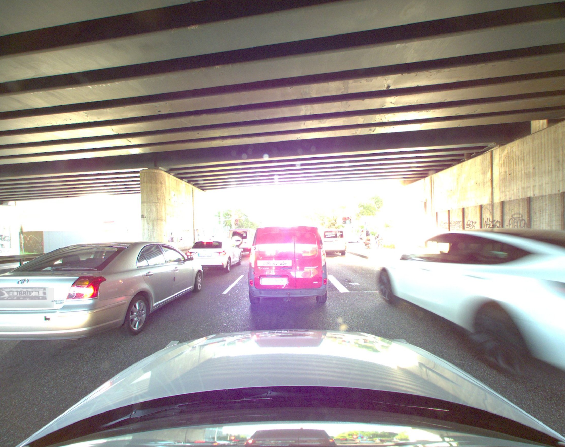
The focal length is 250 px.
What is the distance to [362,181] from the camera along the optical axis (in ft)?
60.7

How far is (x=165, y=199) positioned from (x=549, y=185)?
51.2 feet

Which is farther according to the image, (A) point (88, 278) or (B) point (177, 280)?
(B) point (177, 280)

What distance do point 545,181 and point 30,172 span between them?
24345 millimetres

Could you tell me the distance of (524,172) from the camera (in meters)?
8.82

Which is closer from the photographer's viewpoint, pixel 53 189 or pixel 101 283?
pixel 101 283

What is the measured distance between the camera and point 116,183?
17.2m

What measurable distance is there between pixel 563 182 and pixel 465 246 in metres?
7.44

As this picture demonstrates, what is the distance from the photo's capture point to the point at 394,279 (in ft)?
16.8

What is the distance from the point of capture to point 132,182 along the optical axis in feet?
55.5

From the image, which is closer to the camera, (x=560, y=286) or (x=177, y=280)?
(x=560, y=286)

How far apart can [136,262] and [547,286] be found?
17.1 ft

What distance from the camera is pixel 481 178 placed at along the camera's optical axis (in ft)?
35.3

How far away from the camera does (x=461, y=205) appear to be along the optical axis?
12049 mm

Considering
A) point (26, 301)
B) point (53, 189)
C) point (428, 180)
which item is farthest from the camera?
point (53, 189)

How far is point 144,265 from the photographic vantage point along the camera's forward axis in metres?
4.35

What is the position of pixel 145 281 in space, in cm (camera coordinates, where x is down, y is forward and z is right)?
(96, 411, -228)

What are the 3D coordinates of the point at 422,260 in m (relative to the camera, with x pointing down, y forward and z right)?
(0.65, 4.39, 2.51)

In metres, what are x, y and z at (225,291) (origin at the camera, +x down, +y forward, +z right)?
(1.87, 6.83, -1.58)

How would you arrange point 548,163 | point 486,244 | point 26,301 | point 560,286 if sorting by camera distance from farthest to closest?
1. point 548,163
2. point 486,244
3. point 26,301
4. point 560,286

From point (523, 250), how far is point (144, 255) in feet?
17.7

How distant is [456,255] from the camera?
3.58 metres

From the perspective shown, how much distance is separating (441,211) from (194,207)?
15214 millimetres
